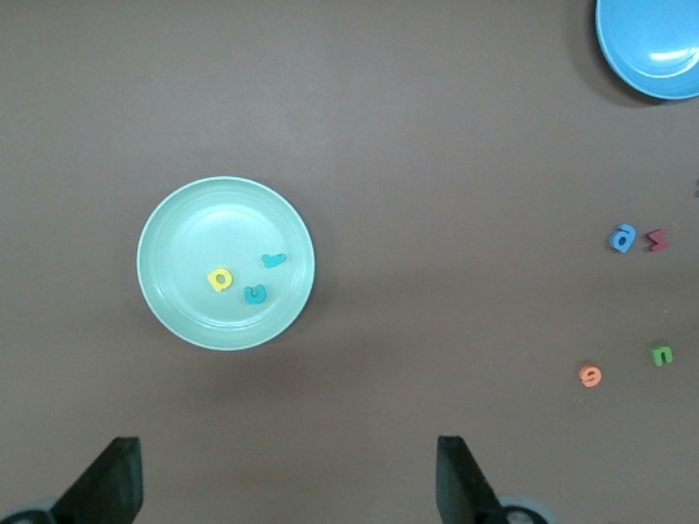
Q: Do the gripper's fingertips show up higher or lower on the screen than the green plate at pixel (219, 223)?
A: Lower.
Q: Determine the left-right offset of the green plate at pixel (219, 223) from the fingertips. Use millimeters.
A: Left: 109 millimeters.
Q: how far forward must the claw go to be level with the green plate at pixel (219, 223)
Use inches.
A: 16.6 inches.
